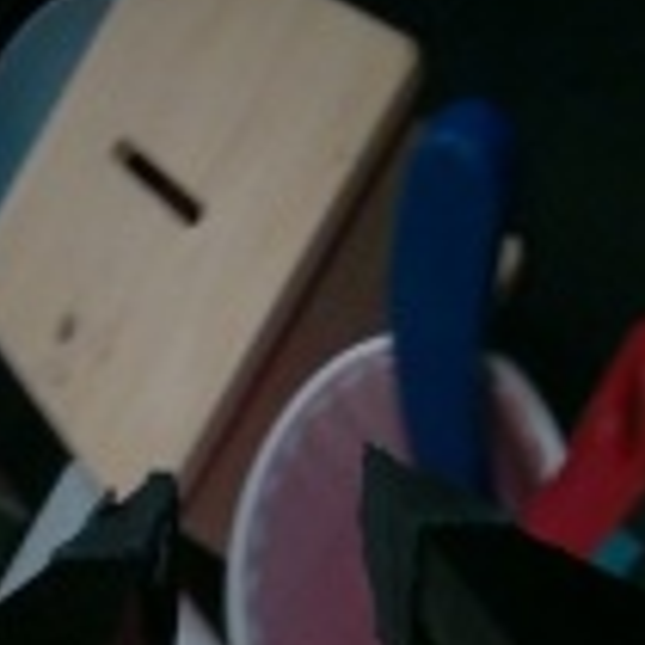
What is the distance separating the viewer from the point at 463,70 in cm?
47.3

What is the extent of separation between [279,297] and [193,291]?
1.45 inches

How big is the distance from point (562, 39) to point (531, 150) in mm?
43

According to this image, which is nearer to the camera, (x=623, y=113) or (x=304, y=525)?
(x=304, y=525)

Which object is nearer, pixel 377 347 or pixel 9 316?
pixel 377 347

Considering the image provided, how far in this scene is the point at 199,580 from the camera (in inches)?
17.69

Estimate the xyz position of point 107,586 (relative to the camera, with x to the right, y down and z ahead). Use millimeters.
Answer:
(-24, 22, 103)

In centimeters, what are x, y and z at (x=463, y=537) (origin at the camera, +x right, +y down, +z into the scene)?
(1.6, 1.9, 11.3)

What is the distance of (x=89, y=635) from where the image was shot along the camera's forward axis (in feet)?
0.305

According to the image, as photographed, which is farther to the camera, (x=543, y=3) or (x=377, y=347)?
(x=543, y=3)

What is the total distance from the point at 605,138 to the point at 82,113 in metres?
0.221

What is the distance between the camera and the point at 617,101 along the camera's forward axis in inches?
16.81

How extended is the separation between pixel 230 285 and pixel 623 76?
198 millimetres

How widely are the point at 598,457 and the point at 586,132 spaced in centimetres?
23.9

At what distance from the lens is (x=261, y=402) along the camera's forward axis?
1.095 ft

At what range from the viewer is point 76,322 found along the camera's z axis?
1.199ft

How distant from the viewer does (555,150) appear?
43.4 centimetres

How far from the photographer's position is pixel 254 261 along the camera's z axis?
0.329 meters

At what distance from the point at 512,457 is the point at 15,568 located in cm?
32.1

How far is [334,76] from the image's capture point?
0.339 metres

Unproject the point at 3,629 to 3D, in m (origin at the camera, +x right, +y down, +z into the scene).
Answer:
(-0.032, 0.023, 0.093)
